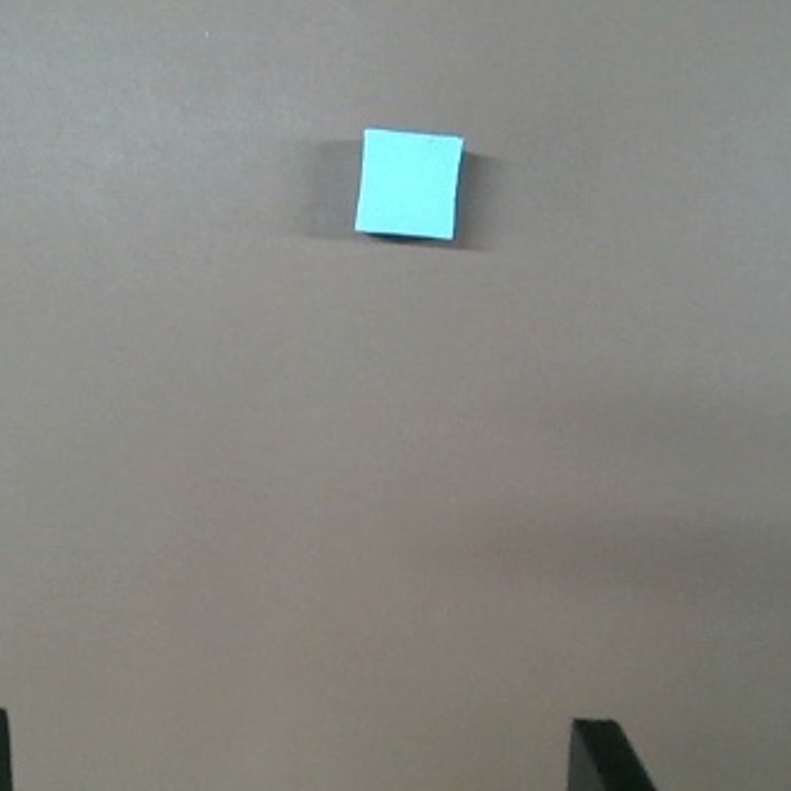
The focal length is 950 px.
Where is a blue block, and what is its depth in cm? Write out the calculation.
Location: (410, 170)
Opposite edges: (404, 236), (413, 134)
Size in pixels = √((413 − 404)² + (236 − 134)²) = 102 px
Physical size ≈ 5.9 cm
Distance = focal length × physical size / size in pixels = 950 × 5.9 / 102 = 55.0 cm
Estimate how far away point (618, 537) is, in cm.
65.0
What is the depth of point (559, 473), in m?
0.64
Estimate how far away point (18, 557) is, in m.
0.68
